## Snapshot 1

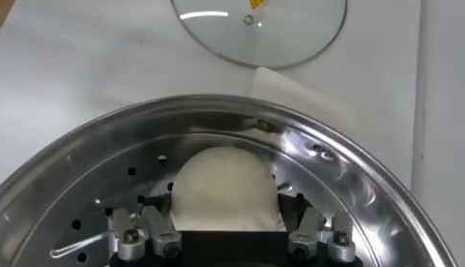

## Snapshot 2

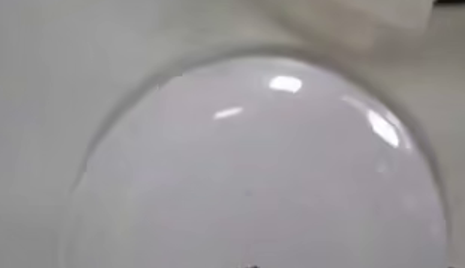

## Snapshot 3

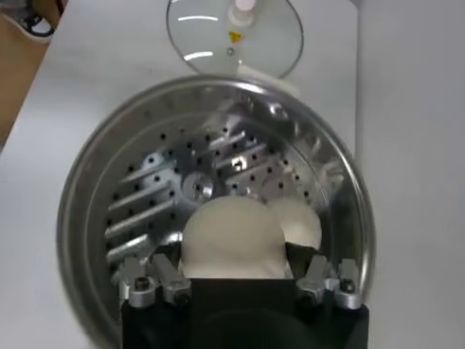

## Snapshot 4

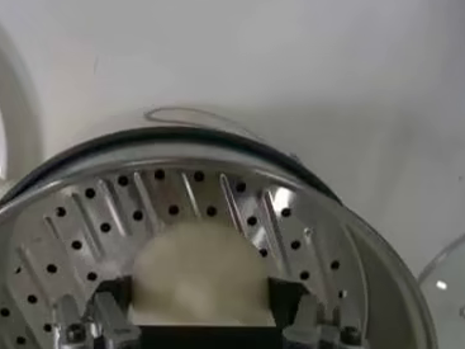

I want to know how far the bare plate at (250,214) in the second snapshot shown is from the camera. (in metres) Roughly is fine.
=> Roughly 0.43 m from the viewpoint.
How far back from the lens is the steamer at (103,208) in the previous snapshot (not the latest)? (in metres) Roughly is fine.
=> 0.33 m or so.
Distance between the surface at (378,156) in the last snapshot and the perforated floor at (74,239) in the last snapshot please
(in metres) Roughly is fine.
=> They're about 0.32 m apart.
